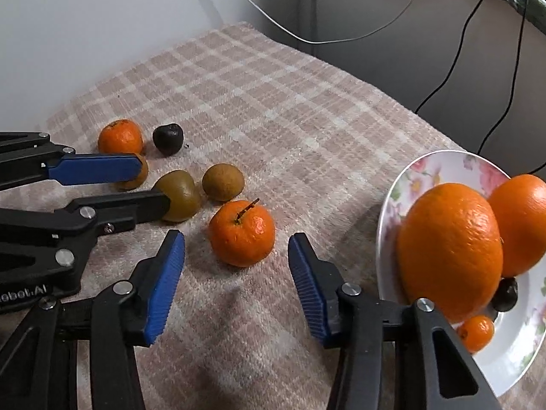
[request] In 'the dark fruit at (168, 137) is ___ the camera than the small orange fruit at (242, 228)', which phrase, closer to or farther from, would make the sentence wrong?
[reply] closer to
[request] Suppose the planner flips the frame vertically. Which side, left or right, holds the dark fruit at (168, 137)?
[reply] left
